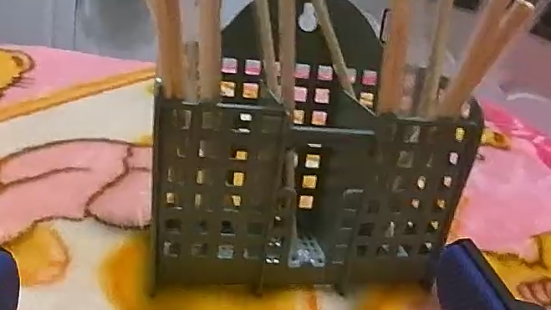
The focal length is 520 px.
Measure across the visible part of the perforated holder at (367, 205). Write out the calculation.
Physical size ≈ 15.1 cm
Edges: (315, 283), (321, 31)
Size in pixels = √((321 − 315)² + (283 − 31)²) = 252 px
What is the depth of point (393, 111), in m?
0.255
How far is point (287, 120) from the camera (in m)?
0.247
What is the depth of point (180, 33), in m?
0.219
